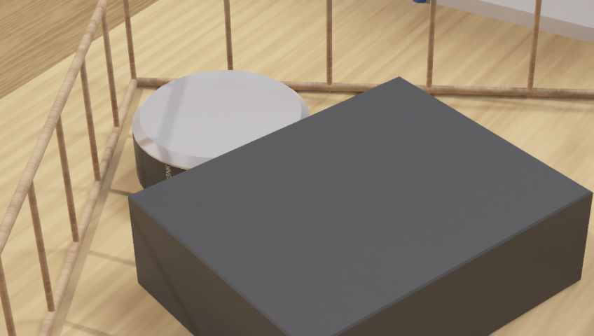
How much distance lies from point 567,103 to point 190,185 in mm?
235

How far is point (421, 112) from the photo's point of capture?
1.898 feet

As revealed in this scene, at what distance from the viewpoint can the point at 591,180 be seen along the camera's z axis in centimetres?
61.6

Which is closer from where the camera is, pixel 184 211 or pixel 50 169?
pixel 184 211

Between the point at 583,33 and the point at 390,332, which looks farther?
the point at 583,33

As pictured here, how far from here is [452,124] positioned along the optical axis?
22.44 inches

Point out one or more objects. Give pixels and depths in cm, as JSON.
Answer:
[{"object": "box", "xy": [362, 227], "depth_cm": 51.0}]

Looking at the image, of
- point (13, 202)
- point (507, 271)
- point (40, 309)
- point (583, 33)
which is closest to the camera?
point (13, 202)

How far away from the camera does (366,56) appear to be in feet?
2.35

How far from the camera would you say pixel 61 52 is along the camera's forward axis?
2352mm

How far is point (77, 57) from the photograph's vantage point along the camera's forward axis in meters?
0.57

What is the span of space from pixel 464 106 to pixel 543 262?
0.526ft

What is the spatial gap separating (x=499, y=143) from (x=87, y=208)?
192 mm

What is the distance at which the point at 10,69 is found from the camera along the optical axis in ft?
7.56

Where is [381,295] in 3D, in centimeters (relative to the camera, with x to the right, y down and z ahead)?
(3.2, 4.8, 47.6)

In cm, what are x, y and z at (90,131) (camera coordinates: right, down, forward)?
(-9.7, -1.7, 59.7)

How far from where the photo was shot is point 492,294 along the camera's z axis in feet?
1.69

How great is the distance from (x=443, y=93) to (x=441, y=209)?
0.17m
